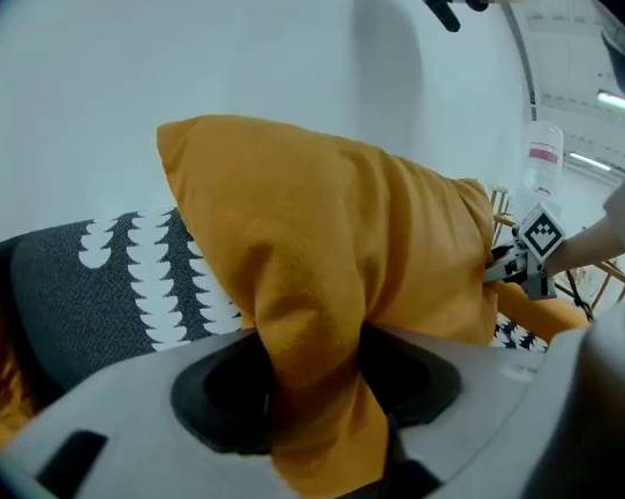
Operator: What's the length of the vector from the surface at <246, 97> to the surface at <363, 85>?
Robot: 0.182 meters
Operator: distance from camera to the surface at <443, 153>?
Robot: 0.346 meters
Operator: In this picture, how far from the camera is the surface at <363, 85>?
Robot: 0.200 meters
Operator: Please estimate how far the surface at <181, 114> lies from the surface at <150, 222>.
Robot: 0.125 meters
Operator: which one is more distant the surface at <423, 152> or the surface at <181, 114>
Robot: the surface at <423, 152>
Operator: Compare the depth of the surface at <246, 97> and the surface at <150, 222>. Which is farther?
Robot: the surface at <246, 97>
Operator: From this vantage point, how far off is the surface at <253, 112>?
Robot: 0.165 meters
